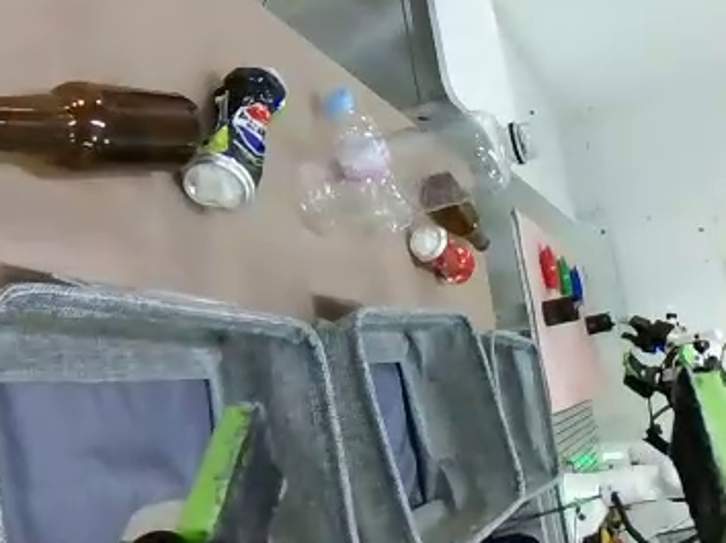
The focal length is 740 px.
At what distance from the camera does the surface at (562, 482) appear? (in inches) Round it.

Maybe 82 inches.

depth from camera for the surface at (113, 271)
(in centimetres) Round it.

Close to 46 centimetres.

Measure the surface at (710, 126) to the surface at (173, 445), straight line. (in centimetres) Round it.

Roughly 374 centimetres.

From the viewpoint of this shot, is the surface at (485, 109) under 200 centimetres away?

Yes.

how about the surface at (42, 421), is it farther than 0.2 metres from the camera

Yes.

